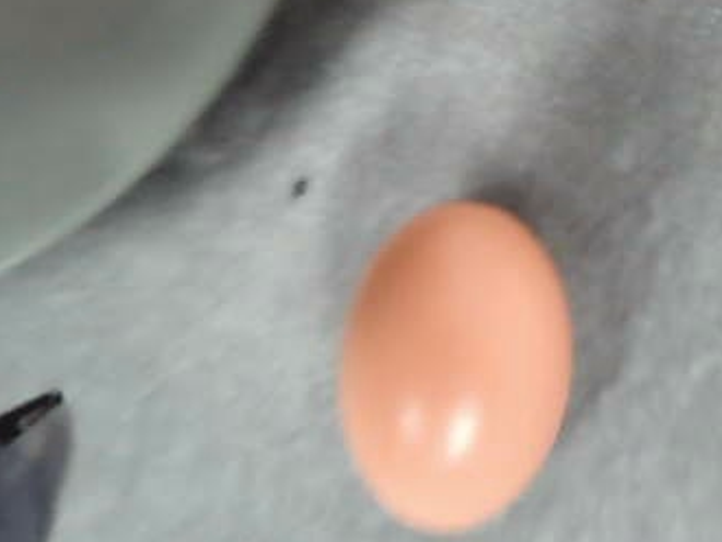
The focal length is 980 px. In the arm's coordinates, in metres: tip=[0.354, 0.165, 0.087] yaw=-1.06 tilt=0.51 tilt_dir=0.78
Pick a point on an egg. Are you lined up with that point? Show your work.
Egg: pixel (456, 363)
Where the gripper would land: (459, 406)
Gap right in the picture ≈ -0.001 m
Gap up in the picture ≈ 0.007 m
Picture right, in the arm's axes = (cos(yaw), sin(yaw)) = (cos(-1.06), sin(-1.06)) = (0.489, -0.872)
Picture up, in the arm's axes = (-sin(yaw), cos(yaw)) = (0.872, 0.489)
Move = gap right × picture right + gap up × picture up = -0.001 × (0.489, -0.872) + 0.007 × (0.872, 0.489) = (0.006, 0.004) m
Target = tip + move = (0.354, 0.165) + (0.006, 0.004) = (0.360, 0.169) m
Length of the move = √(0.006² + 0.004²) = 0.007 m
Lined up (within 0.02 m)? 0.007 < 0.02, so yes
